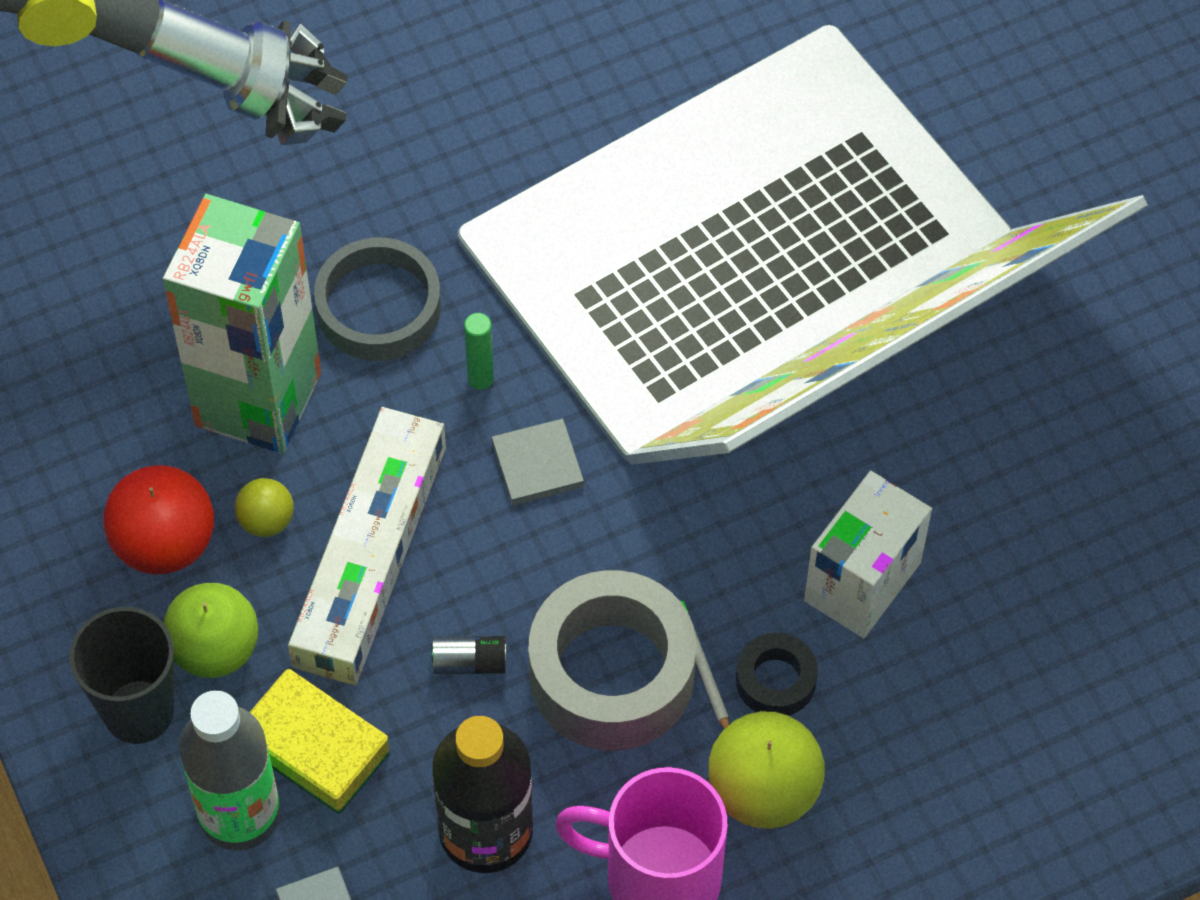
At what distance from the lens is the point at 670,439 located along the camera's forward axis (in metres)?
2.215

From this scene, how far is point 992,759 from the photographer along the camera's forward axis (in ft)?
7.109

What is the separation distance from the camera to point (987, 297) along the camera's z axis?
83.49 inches

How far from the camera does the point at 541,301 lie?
91.71 inches

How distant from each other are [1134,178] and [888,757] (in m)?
0.521

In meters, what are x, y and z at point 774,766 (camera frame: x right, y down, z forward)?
(0.115, 0.209, 2.087)

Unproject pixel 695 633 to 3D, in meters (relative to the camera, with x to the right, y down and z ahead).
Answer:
(0.067, 0.128, 2.205)

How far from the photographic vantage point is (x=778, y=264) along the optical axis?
234.5 cm

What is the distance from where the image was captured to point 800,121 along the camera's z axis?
7.902 feet

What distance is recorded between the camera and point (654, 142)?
7.869 ft

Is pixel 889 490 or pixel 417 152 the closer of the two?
pixel 889 490

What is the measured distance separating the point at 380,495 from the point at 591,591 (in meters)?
0.169

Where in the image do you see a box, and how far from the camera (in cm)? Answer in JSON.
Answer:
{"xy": [867, 554], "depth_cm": 214.8}

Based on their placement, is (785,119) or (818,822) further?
(785,119)

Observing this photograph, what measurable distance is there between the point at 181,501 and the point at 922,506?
511 mm

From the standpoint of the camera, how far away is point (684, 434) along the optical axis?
86.66 inches

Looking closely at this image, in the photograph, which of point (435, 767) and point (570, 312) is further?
point (570, 312)

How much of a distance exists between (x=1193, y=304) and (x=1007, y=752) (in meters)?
0.396
